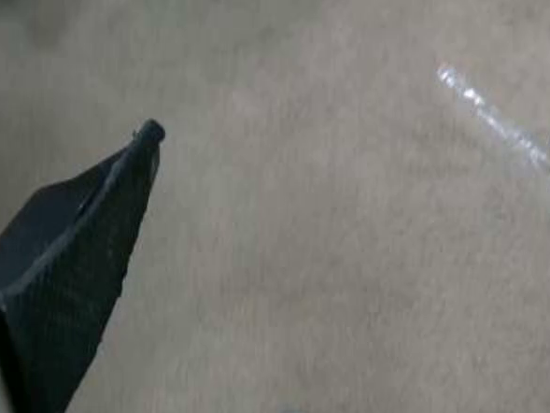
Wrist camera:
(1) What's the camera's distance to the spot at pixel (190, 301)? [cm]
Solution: ~33.0 centimetres.
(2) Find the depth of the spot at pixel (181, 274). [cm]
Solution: ~34.0 centimetres.
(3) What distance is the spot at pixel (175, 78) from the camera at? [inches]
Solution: ~16.6 inches.
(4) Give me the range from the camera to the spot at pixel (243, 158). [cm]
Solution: ~38.0 centimetres.
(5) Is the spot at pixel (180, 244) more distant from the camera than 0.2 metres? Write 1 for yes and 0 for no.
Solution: 1
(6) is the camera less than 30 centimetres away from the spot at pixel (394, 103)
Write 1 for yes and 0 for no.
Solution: 0
